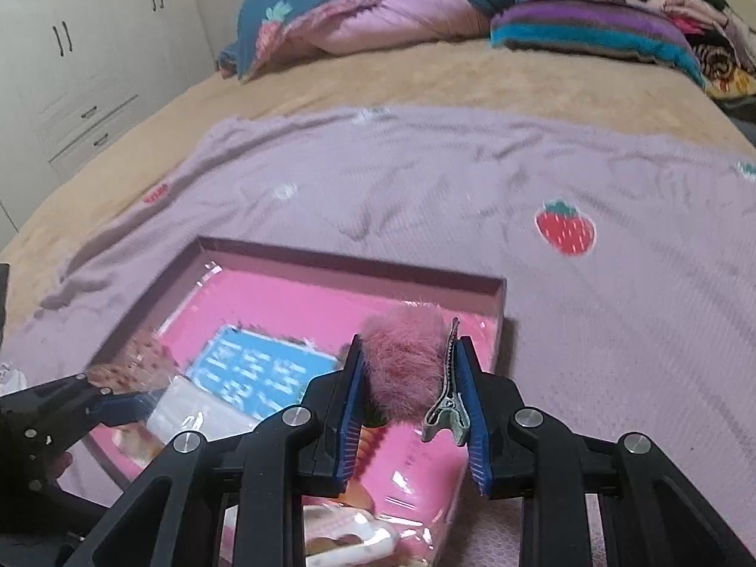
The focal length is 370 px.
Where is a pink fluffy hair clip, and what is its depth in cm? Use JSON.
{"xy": [403, 343], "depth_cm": 11.3}
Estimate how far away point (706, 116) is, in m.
0.496
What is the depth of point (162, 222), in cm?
40.3
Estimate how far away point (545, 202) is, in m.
0.339
